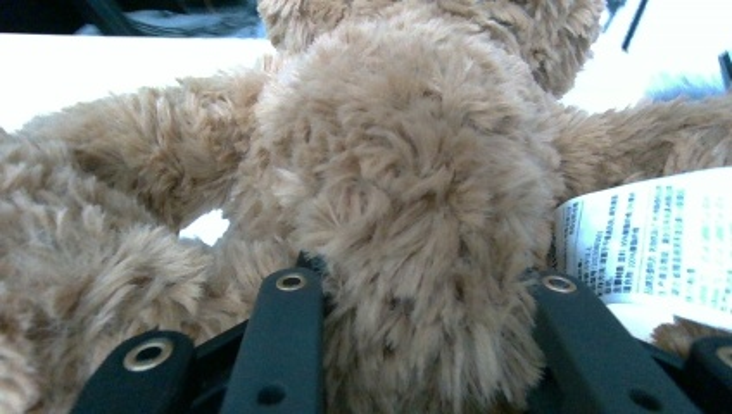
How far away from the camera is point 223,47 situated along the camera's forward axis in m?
0.418

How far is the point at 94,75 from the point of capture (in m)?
0.434

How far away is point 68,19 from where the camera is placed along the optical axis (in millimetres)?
1177

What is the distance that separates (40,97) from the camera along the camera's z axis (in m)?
0.427

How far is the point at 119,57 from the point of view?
0.444m

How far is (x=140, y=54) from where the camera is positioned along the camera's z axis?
44.0 cm

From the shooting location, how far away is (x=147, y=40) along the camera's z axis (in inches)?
17.91
